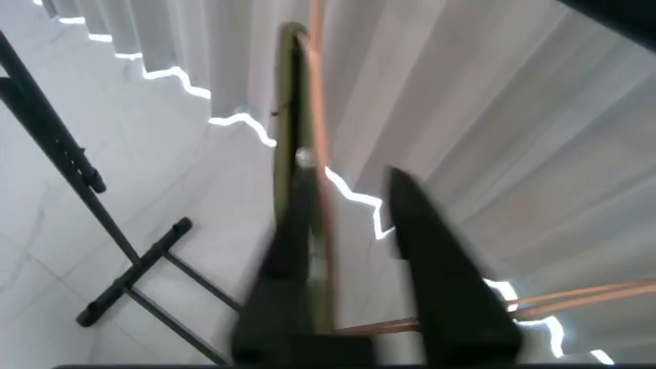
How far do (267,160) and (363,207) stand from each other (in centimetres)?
43.8

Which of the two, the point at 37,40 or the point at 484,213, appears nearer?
the point at 484,213

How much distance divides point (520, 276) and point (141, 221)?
134.7cm

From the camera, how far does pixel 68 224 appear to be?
107.3 centimetres

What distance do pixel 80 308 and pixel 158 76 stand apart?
3.215ft

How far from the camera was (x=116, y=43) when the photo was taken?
143.9 cm

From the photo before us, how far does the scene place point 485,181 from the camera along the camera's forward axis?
954mm

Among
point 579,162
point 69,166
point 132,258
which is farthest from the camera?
point 132,258

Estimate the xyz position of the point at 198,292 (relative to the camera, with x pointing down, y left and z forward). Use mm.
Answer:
(350, 400, 1053)

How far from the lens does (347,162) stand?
127.0 cm

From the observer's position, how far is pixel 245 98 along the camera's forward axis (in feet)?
4.434

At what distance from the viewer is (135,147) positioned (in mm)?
1271

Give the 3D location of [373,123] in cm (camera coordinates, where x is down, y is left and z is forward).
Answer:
(-18.8, -15.7, 106.7)

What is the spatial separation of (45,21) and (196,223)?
121.7cm

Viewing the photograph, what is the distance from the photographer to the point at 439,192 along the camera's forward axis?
1072 mm

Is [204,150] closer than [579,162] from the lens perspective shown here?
No

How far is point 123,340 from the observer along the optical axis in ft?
3.104

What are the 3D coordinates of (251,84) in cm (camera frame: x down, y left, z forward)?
(-37.5, 27.9, 127.6)

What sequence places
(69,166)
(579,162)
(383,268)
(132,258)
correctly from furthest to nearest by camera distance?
(383,268), (132,258), (579,162), (69,166)

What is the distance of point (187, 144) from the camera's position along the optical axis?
4.361ft

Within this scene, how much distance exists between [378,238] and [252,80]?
0.770m

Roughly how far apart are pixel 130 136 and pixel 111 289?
0.596 meters

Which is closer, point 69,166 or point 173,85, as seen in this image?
point 69,166
